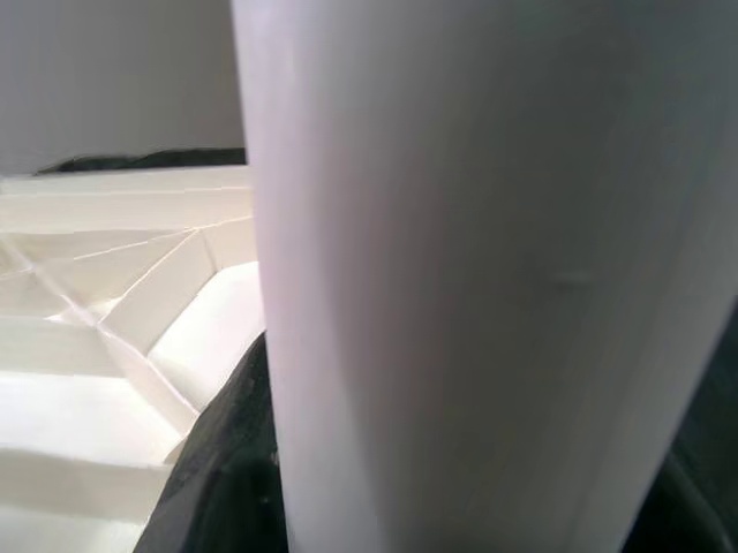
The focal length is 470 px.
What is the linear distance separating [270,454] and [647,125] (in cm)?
5.7

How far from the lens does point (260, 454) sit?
2.38 inches

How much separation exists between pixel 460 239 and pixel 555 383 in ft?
0.066

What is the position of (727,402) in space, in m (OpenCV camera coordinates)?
(0.048, 0.018, 0.062)

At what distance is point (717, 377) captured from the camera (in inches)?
2.58

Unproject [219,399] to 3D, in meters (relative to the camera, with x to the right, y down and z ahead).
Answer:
(-0.022, 0.019, 0.067)

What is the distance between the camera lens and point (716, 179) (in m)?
0.046

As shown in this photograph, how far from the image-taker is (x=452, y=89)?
4.3 cm

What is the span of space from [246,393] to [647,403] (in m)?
0.053

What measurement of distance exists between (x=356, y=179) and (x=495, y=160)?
0.046 ft

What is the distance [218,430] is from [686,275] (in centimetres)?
5.9

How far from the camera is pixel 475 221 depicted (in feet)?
0.149

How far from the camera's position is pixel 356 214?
0.163 feet

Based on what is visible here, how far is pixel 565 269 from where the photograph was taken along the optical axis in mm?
46

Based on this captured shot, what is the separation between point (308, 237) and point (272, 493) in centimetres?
3.4

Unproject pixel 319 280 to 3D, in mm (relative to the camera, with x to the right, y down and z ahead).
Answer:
(-6, 1, 54)

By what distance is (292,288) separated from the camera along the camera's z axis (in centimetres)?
5.8

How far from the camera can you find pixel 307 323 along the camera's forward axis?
0.057 meters
